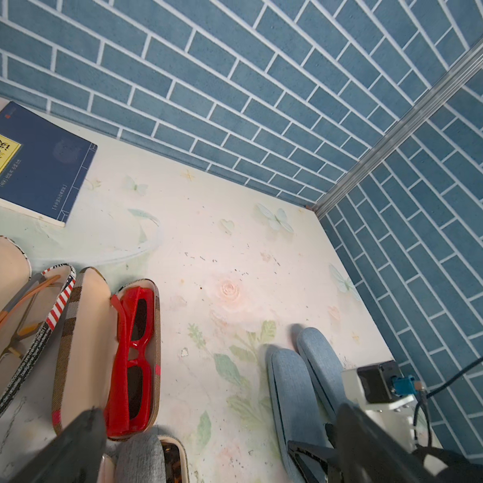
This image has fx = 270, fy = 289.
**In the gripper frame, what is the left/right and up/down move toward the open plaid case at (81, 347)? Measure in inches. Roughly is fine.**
Left: 5 in, down: 4 in.

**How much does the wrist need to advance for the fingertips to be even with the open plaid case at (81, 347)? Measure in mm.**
About 131 mm.

